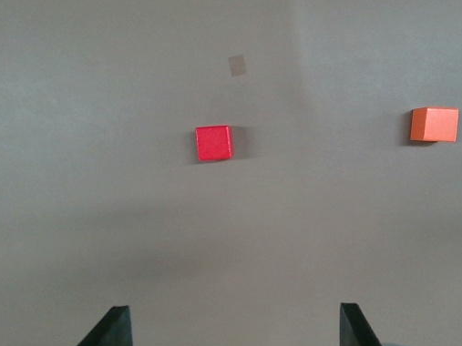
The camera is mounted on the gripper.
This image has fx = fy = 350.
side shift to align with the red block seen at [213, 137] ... left: 57 mm
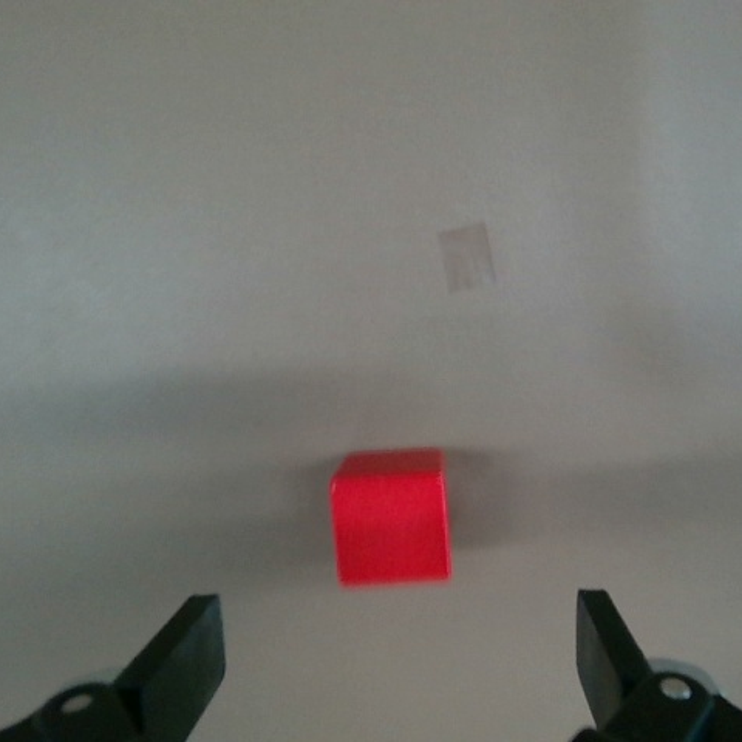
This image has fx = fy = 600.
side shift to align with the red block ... left: 14 mm
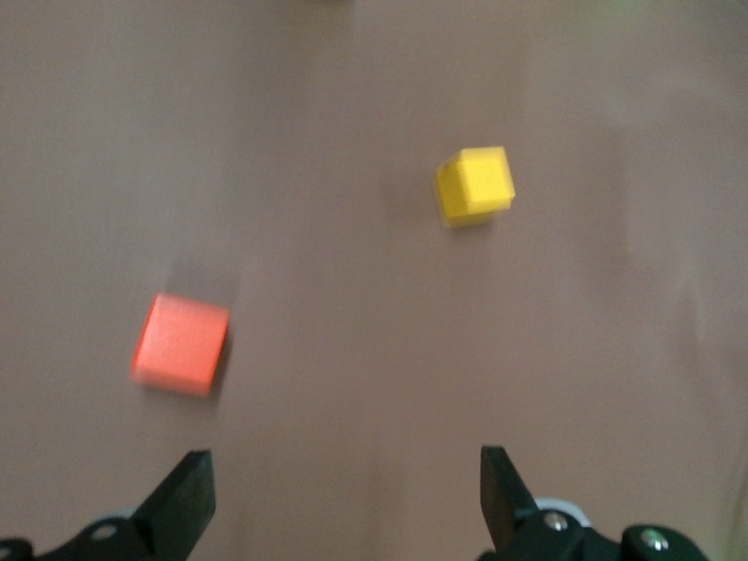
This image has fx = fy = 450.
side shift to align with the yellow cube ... right: 94 mm
